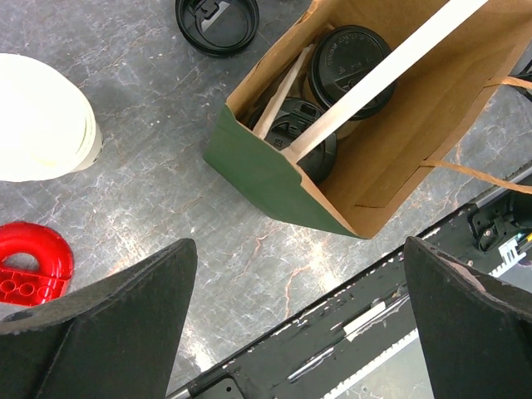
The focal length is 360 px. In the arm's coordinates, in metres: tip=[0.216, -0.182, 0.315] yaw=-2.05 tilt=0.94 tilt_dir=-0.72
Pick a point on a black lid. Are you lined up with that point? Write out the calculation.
Black lid: at (218, 22)
Spot straight below the gripper: (223, 219)
Offset right in the picture ≈ -0.009 m
Offset up in the picture ≈ 0.231 m
Picture right, in the arm's axes = (cos(yaw), sin(yaw)) = (cos(-2.05), sin(-2.05)) = (-0.461, -0.887)
Picture up, in the arm's axes = (-sin(yaw), cos(yaw)) = (0.887, -0.461)
Move = offset right * picture right + offset up * picture up = -0.009 * (-0.461, -0.887) + 0.231 * (0.887, -0.461) = (0.209, -0.099) m
Target = tip + move = (0.216, -0.182) + (0.209, -0.099) = (0.425, -0.281) m
Length of the move = sqrt(0.209^2 + (-0.099)^2) = 0.231 m
Lined up (within 0.02 m)? 0.231 >= 0.02, so no
